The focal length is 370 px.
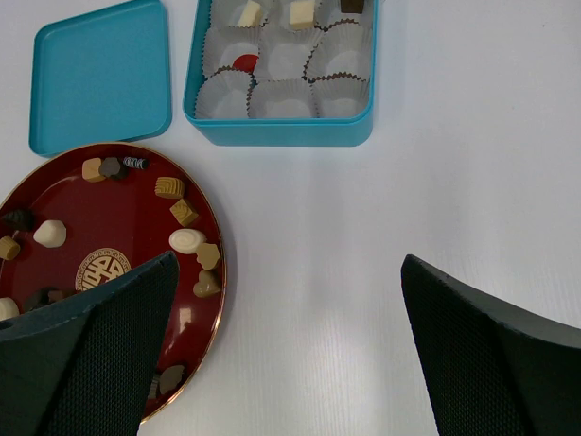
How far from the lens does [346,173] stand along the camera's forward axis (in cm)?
37.5

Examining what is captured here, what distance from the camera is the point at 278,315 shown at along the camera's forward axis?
14.26 inches

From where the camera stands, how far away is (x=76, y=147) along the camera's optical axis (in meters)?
0.45

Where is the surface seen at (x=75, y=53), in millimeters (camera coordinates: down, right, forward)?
(-213, -279, 478)

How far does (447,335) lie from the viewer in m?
0.10

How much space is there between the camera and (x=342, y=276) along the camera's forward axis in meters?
0.36

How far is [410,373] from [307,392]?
9.6 cm

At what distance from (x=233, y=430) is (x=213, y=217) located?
0.20 m

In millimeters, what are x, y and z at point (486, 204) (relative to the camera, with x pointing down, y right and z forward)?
(-12, 184, 343)

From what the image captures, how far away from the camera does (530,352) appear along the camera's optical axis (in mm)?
68

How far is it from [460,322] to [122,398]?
95 millimetres

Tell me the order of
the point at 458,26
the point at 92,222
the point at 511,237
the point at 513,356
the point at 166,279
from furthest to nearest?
the point at 92,222 → the point at 458,26 → the point at 511,237 → the point at 166,279 → the point at 513,356

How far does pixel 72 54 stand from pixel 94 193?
19.9 centimetres

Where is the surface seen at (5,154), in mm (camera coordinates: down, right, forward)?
(-81, -362, 470)

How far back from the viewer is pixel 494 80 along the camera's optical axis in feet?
1.19

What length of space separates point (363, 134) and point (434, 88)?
3.63 inches

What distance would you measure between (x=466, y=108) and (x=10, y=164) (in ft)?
1.76

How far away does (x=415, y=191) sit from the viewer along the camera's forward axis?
1.176 ft

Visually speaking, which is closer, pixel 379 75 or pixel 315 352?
pixel 315 352

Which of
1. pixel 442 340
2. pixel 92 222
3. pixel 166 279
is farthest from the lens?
pixel 92 222

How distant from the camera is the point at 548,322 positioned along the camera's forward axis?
8.2cm

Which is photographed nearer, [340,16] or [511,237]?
[511,237]

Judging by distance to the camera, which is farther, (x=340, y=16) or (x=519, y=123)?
(x=340, y=16)
